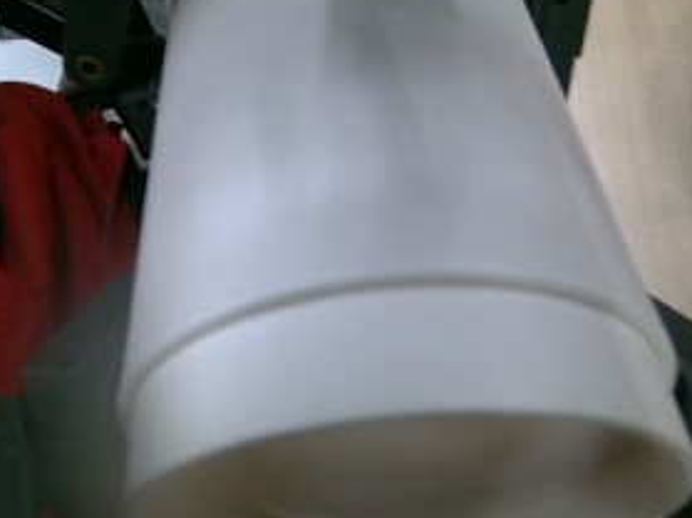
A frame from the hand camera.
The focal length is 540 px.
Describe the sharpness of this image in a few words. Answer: Soft and somewhat blurry.
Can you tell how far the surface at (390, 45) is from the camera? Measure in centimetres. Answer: approximately 6.9 cm
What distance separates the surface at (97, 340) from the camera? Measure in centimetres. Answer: approximately 7.5 cm
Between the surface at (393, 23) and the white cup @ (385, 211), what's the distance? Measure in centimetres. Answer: approximately 2.9 cm
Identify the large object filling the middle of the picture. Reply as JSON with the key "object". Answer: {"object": "white cylinder with an open, stepped end"}
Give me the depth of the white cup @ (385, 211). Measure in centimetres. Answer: approximately 5.8 cm
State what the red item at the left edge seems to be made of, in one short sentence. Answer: It seems to be made of fabric.
